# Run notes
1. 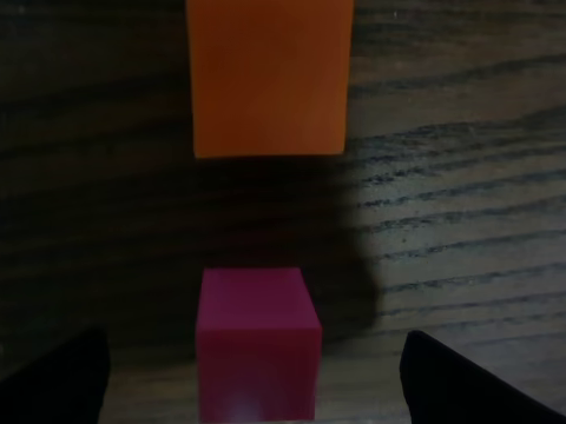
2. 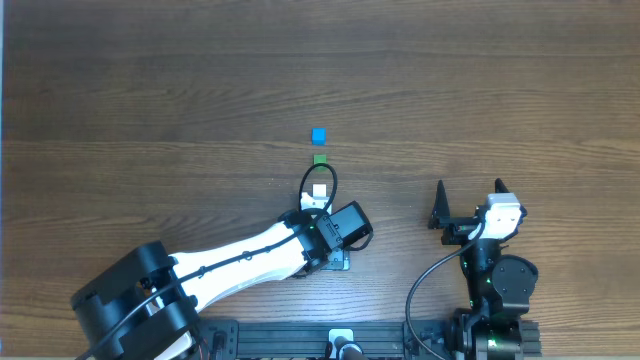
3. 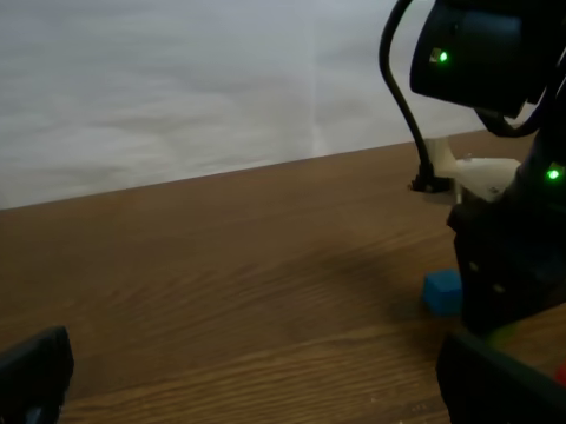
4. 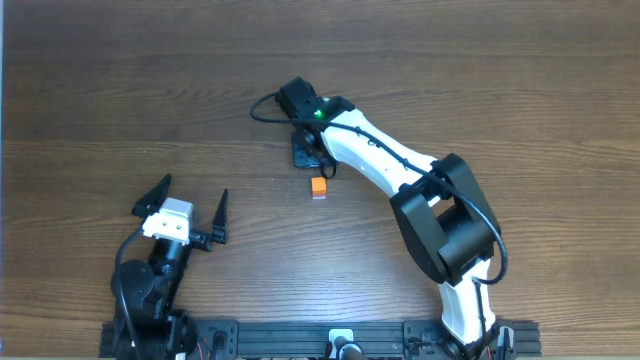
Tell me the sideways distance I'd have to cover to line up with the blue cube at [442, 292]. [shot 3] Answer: 152 millimeters right
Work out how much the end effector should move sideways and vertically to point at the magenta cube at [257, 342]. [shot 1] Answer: 2 millimeters right / 18 millimeters up
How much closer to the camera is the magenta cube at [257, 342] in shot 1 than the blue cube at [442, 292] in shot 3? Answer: 249 millimeters
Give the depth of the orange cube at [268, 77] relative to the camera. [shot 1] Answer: about 60 millimeters
